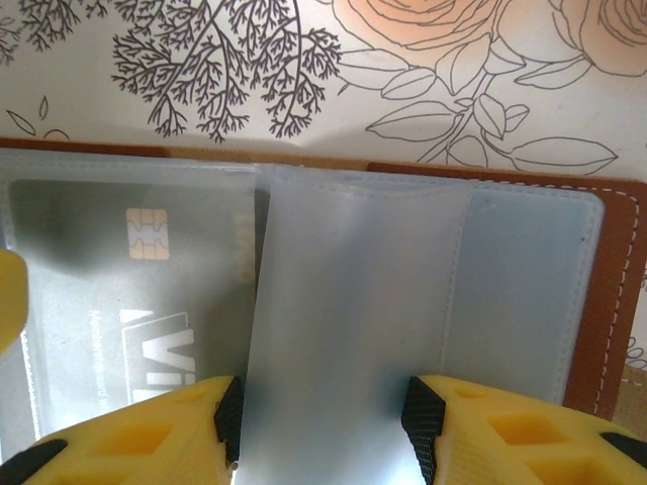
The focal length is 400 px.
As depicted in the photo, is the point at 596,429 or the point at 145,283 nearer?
the point at 596,429

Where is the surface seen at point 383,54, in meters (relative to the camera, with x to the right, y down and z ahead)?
(0.012, -0.038, 0.079)

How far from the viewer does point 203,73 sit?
83 mm

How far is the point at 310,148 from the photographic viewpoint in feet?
0.279

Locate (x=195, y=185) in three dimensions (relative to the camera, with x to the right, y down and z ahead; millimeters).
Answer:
(-26, -11, 79)

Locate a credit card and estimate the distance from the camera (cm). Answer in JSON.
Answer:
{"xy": [132, 304], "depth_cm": 8.6}

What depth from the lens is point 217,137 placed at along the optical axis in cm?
8.6

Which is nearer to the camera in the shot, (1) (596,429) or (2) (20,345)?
(1) (596,429)

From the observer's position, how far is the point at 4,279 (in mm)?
65

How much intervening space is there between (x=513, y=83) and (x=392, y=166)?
0.028 m

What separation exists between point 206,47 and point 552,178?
77 mm

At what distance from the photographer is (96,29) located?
0.274ft

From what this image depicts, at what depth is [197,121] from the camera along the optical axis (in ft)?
0.282

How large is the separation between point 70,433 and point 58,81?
0.241 ft

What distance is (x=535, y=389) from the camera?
8.4 cm

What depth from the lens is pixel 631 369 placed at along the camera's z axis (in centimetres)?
8.8

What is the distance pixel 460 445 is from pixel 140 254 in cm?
7.2
